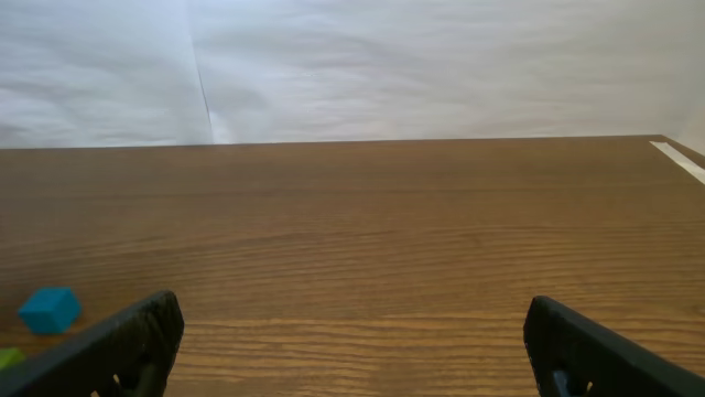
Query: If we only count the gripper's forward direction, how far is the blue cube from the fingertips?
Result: 13.7 centimetres
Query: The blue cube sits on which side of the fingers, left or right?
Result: Left
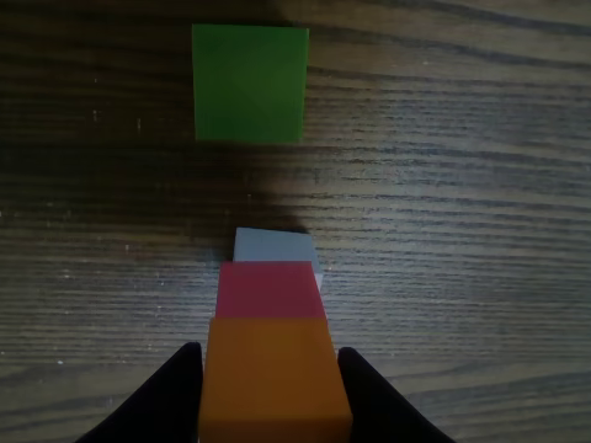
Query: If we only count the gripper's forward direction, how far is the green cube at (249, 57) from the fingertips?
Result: 2.5 centimetres
